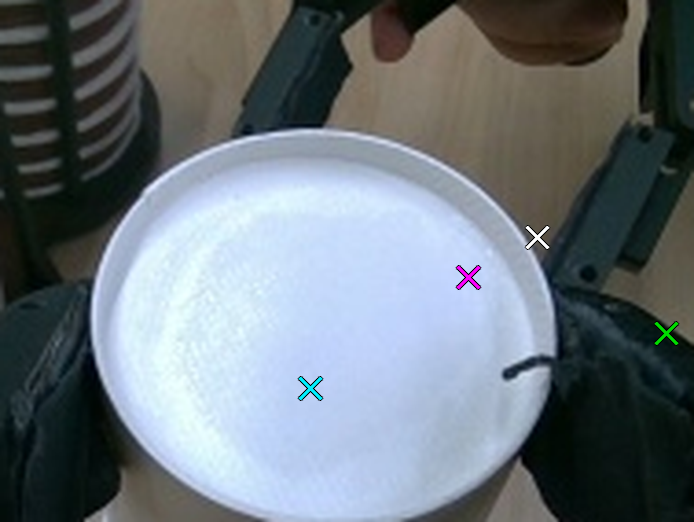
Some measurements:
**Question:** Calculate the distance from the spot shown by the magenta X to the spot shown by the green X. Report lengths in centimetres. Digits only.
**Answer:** 2.3

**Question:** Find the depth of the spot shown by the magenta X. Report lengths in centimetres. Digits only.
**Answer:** 10.4

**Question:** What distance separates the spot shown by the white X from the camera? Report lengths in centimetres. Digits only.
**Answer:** 33.4

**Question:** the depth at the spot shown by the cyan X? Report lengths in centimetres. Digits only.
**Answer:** 9.2

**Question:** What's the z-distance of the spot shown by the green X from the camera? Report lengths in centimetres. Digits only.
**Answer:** 9.4

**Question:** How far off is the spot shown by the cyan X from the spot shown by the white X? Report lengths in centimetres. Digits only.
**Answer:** 25.6

